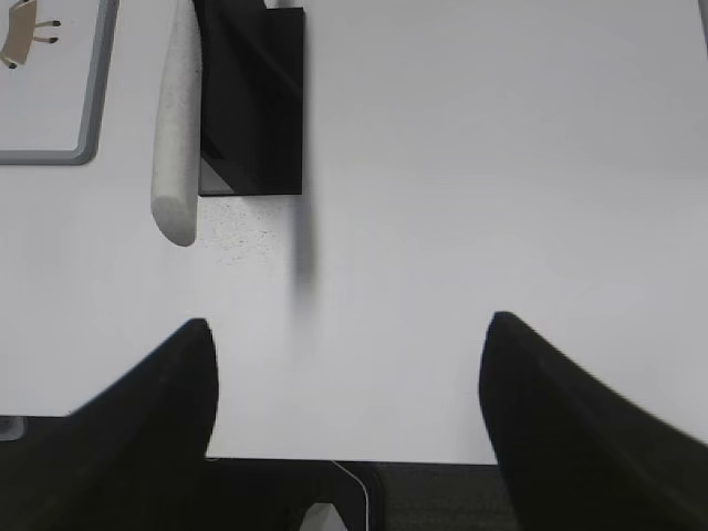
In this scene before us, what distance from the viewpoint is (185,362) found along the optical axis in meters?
0.099

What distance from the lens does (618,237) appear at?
37.7 centimetres

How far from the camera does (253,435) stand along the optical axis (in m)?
0.370

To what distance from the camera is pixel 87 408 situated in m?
0.083

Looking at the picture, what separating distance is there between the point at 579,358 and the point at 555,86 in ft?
0.647

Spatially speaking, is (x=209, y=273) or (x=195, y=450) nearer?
(x=195, y=450)

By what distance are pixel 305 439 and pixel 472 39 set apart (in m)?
0.318

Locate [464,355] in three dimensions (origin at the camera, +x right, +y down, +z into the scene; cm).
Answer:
(7.3, 7.5, 37.0)

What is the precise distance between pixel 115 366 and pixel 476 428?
254mm

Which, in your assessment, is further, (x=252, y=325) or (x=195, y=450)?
(x=252, y=325)

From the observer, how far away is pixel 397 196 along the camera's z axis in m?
0.397

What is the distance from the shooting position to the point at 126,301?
0.397 metres

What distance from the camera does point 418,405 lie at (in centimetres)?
36.6

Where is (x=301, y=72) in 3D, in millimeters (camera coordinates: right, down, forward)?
(-42, -134, 422)

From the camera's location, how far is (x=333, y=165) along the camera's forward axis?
406 mm

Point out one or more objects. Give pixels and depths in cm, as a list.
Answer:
- handle (176, 123): 26.3 cm
- stand (260, 123): 39.5 cm

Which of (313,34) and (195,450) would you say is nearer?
(195,450)

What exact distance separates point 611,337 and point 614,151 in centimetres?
13.2
